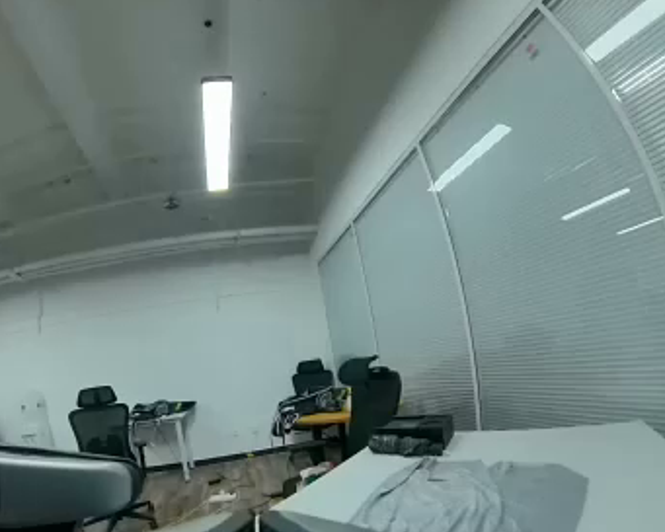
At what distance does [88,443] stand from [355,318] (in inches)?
104.70

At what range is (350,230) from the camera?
301.4 cm

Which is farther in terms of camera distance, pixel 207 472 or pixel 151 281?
pixel 151 281

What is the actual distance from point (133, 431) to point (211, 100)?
3277 millimetres

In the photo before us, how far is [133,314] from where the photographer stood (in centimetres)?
296.7

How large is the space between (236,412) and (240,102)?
128.47 inches

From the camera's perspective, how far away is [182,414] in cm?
247.6

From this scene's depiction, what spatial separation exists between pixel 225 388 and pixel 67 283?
2456mm

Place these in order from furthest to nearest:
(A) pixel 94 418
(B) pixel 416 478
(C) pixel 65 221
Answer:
(C) pixel 65 221 > (A) pixel 94 418 > (B) pixel 416 478

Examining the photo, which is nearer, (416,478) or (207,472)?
(416,478)

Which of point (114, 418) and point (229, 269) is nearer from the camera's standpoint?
point (114, 418)

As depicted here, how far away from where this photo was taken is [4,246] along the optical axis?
8.453ft

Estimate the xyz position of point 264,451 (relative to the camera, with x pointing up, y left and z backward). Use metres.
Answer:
(-2.162, 0.749, -2.930)

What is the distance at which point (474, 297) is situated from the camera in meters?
1.63

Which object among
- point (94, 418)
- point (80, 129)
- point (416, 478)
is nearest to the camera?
point (416, 478)

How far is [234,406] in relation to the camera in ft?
9.86

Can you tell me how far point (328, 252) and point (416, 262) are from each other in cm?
153.4

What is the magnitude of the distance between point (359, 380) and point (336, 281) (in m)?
2.01

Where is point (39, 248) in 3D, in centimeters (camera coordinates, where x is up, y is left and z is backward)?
(53.2, 371.7, -280.7)

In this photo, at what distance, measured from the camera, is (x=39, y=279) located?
8.775 ft

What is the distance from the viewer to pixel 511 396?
133.5 centimetres

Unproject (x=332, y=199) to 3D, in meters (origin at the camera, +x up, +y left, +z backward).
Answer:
(0.708, -0.008, -3.289)

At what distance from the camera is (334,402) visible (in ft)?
6.26
